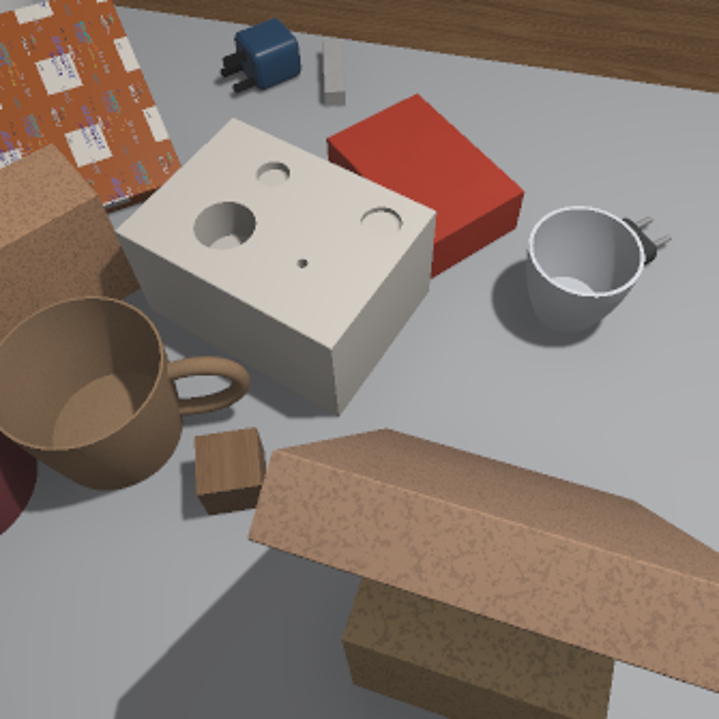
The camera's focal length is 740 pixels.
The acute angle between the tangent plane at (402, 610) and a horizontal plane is 0 deg.
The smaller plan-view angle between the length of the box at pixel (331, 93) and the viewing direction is 1 deg.
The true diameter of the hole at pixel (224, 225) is 4 centimeters.
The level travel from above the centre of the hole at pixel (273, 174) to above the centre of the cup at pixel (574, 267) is 19 centimeters.
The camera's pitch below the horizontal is 60 deg.
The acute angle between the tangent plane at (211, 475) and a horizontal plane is 0 deg.
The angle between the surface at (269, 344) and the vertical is 0 deg.
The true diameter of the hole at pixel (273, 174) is 2 centimeters.
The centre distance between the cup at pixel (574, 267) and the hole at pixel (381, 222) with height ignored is 12 centimeters.
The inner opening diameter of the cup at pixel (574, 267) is 6 centimeters.
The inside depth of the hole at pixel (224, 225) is 3 centimeters.
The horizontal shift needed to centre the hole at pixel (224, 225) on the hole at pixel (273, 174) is 5 centimeters.
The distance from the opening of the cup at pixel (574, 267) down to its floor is 5 centimeters.
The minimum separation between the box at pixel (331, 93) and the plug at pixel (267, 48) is 2 centimeters.
